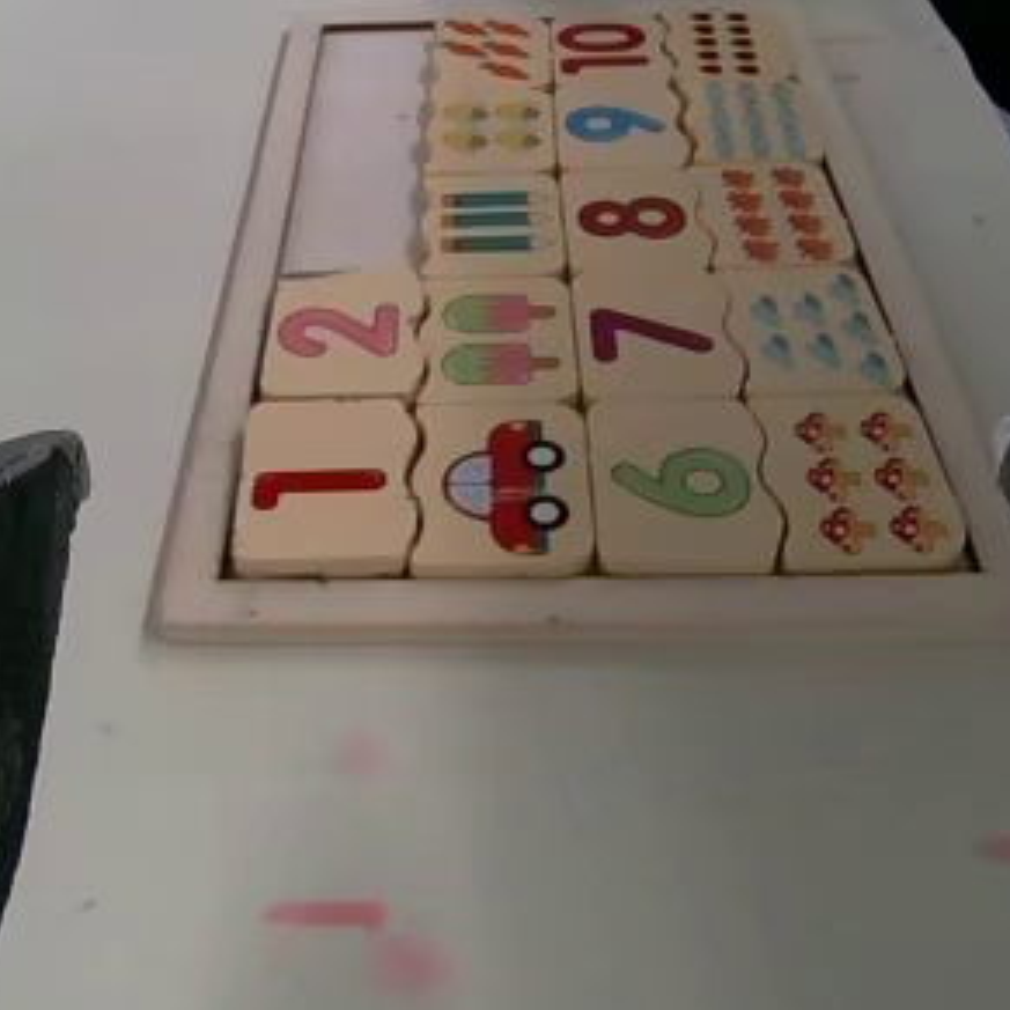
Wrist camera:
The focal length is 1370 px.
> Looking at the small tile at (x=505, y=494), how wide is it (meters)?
0.027
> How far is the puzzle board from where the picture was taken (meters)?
0.241
